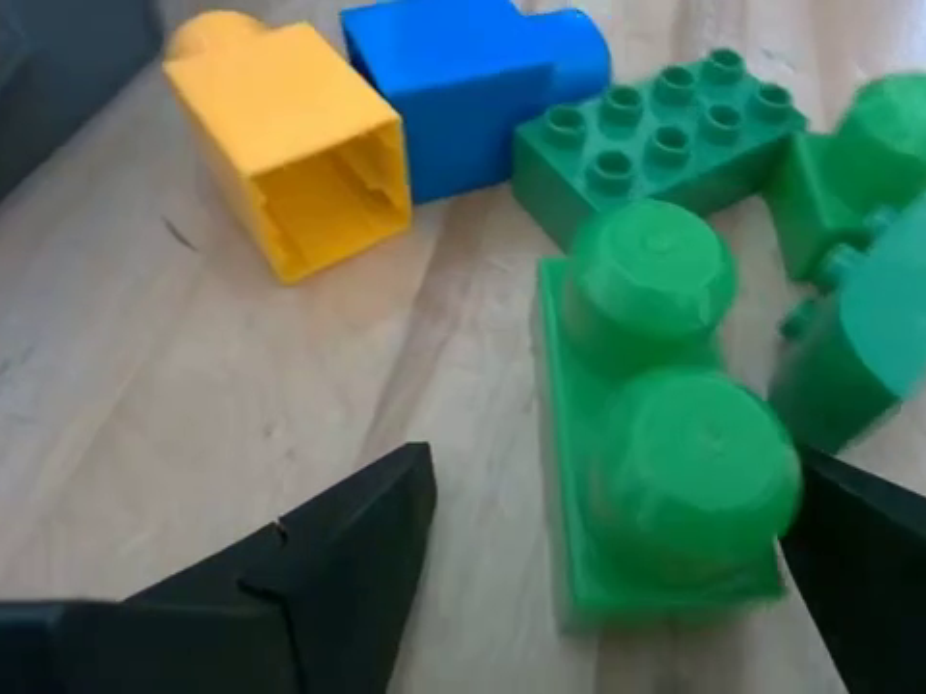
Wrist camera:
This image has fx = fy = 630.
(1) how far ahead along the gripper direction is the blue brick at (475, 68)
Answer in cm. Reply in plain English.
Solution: In the gripper's forward direction, the gap from the tips to the blue brick at (475, 68) measures 4.0 cm.
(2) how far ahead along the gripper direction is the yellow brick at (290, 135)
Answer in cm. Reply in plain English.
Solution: In the gripper's forward direction, the gap from the tips to the yellow brick at (290, 135) measures 2.0 cm.
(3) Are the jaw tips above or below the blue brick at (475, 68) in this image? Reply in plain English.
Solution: The jaw tips appear below the blue brick at (475, 68) in the image.
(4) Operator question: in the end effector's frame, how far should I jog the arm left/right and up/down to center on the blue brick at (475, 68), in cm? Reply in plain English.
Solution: Aligning the claw with the blue brick at (475, 68) in the tool frame takes 2.2 cm to the left and 6.6 cm up.
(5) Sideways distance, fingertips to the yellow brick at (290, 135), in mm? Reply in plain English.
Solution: Seen from the wrist camera, the yellow brick at (290, 135) is offset from the fingertips by 53 mm to the left.
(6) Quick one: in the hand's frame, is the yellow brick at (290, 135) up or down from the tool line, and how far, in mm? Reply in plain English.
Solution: For the arm to point straight at the yellow brick at (290, 135), its up/down shift in the end effector's frame is 54 mm up.
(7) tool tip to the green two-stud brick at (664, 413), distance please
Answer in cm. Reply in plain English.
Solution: Straight-line range from the fingertips to the green two-stud brick at (664, 413): 3.4 cm.
